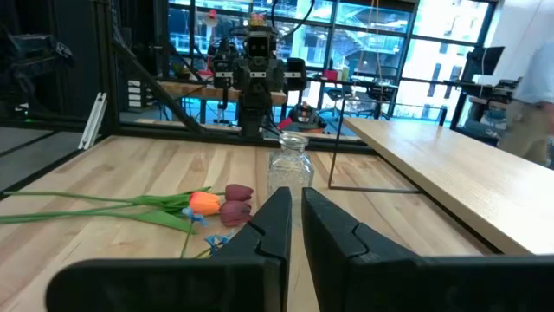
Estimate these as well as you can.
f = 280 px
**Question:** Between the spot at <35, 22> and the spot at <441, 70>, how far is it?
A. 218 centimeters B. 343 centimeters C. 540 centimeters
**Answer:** C. 540 centimeters

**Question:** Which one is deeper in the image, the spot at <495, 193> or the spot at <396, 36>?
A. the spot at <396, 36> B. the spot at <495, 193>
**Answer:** A. the spot at <396, 36>

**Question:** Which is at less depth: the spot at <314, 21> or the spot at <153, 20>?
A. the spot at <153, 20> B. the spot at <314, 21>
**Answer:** A. the spot at <153, 20>

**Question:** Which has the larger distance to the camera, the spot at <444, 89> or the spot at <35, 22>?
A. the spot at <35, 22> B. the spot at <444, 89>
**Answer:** B. the spot at <444, 89>

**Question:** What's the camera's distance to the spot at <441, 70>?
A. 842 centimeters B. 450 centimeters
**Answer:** B. 450 centimeters

